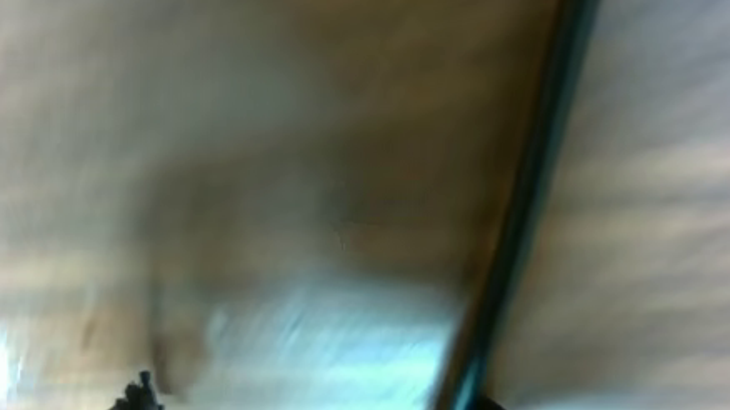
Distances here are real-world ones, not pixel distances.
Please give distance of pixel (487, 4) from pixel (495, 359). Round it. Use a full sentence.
Measured in 3D, the distance from pixel (487, 4) to pixel (495, 359) is 6 cm.
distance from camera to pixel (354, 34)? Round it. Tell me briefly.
From the lens, pixel (354, 34) is about 7 cm away.
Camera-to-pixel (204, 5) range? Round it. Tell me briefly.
Along the camera's viewing axis, pixel (204, 5) is 7 cm out.
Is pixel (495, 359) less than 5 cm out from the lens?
no
